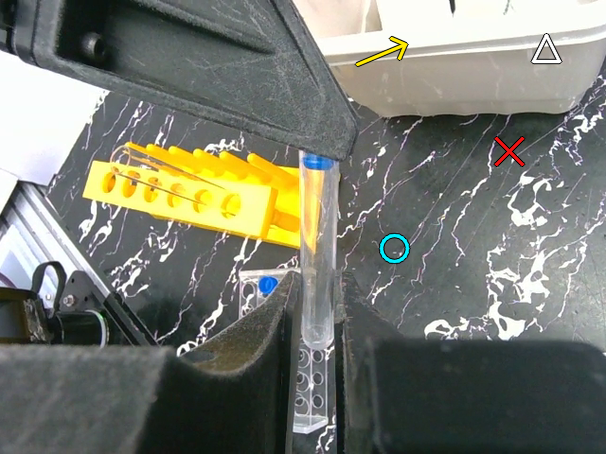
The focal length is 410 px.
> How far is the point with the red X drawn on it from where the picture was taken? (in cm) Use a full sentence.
Relative to the camera, the point with the red X drawn on it sits at a depth of 31.2 centimeters.
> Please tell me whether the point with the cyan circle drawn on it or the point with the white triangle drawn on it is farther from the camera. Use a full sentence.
Looking at the point with the cyan circle drawn on it and the point with the white triangle drawn on it, the one further back is the point with the cyan circle drawn on it.
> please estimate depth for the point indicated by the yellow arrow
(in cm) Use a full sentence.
The z-distance from the camera to the point indicated by the yellow arrow is 21.4 centimeters.
